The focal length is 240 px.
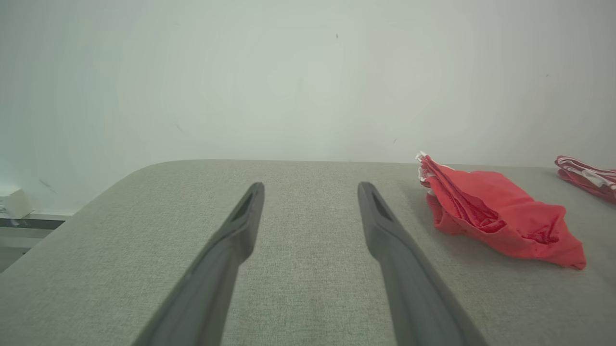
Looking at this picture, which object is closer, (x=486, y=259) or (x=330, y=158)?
(x=486, y=259)

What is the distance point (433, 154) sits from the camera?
0.675 m

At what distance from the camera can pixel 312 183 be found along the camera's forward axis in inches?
15.18

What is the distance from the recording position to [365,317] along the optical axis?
20.2 centimetres

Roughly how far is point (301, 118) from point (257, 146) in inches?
5.73

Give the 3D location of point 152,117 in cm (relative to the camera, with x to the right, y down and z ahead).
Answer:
(-41.2, -17.7, 60.2)

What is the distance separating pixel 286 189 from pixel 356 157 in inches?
14.11

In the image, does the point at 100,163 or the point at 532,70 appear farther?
the point at 100,163

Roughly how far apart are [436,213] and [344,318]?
0.590 ft

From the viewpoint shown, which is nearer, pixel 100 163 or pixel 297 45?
pixel 297 45

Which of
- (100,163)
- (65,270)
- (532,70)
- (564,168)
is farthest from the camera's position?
(100,163)

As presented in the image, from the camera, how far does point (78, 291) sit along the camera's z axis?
21.2 cm

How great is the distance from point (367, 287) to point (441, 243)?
0.116m

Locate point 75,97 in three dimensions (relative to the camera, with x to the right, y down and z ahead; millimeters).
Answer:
(-606, -224, 572)

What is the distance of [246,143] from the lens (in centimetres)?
64.3

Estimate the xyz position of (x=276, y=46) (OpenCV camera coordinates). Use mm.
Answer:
(-76, -325, 544)

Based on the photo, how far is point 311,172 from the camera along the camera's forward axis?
1.401ft

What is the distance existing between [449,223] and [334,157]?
428 mm

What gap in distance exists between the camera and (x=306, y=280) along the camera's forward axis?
0.231 meters

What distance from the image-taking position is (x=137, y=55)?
0.539 meters

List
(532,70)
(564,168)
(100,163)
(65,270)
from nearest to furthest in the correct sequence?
(65,270) < (564,168) < (532,70) < (100,163)

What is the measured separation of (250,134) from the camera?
0.633 m

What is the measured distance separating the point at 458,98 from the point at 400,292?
70.4cm
